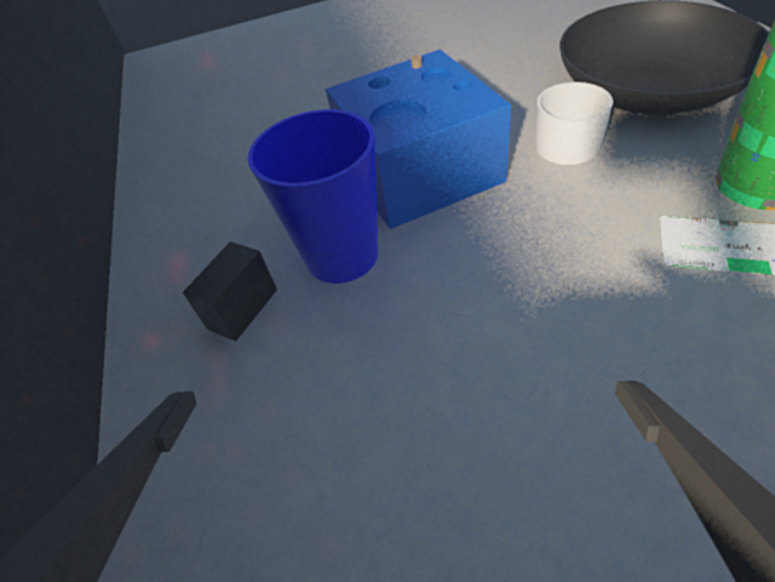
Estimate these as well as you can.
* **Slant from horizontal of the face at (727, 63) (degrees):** 38°
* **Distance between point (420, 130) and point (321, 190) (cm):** 11.7 cm
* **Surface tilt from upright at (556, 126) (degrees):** 1°
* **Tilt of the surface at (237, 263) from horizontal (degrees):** 1°
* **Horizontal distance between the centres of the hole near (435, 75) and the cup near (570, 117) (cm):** 12.0 cm
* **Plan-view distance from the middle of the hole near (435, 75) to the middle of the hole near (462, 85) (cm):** 3.1 cm
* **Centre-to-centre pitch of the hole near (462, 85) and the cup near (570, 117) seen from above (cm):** 9.8 cm
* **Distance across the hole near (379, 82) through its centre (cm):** 2.0 cm
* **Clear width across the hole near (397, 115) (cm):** 4.7 cm
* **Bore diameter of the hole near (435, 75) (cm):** 2.6 cm
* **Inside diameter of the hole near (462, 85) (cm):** 1.6 cm
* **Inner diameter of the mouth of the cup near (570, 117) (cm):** 5.9 cm
